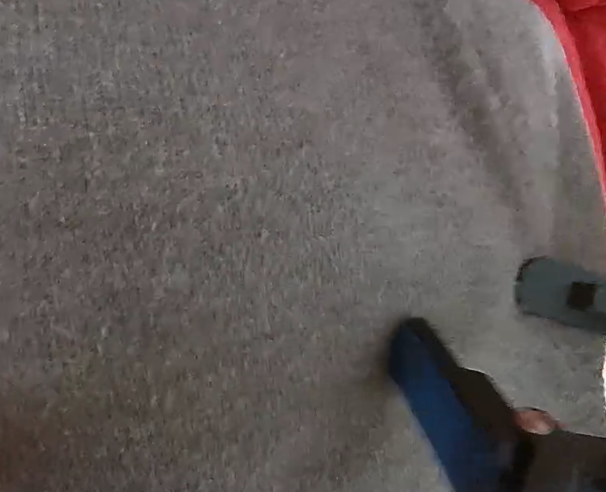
**Range to the grey fleecy garment seen at x=230, y=164?
a. 6.9 in
b. 4.3 in
c. 17.9 in
d. 11.1 in**
b.

**Need depth of the spot at pixel x=413, y=469 from the camera.
a. 3.5 in
b. 2.3 in
c. 5.3 in**
c.

**How far off is the spot at pixel x=597, y=54 from whoever took this picture?
a. 13.9 in
b. 8.9 in
c. 21.7 in
d. 5.7 in**
a.

**For the spot at pixel x=456, y=290 and the spot at pixel x=446, y=386, which is farther from the camera?
a. the spot at pixel x=456, y=290
b. the spot at pixel x=446, y=386**
a.

